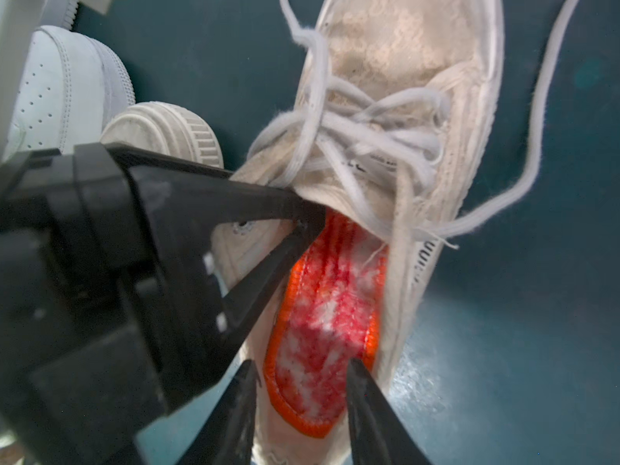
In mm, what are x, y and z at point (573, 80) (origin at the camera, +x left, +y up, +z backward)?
(-135, 73, -145)

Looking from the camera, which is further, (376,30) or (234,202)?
(376,30)

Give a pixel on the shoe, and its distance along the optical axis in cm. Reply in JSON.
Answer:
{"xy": [400, 52], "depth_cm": 12.1}

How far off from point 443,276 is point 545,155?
0.08 meters

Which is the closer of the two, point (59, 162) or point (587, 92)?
point (59, 162)

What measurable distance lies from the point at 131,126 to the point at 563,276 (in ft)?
0.85

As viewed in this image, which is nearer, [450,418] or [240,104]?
[450,418]

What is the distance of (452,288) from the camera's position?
0.530 feet

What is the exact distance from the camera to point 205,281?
2.84 inches

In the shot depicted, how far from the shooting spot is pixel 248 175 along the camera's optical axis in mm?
100

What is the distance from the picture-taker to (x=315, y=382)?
0.380 ft

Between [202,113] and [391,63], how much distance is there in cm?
14.7

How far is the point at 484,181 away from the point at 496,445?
140 millimetres

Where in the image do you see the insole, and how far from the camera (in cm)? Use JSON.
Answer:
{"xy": [323, 314], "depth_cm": 12.1}

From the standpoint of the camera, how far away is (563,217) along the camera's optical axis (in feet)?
0.48

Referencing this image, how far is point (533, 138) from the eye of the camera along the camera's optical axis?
0.490 ft

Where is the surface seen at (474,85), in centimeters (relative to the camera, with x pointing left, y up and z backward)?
(-6.6, 5.6, -11.1)

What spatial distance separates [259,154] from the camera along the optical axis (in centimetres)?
10.3

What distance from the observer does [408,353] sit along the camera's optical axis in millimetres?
168
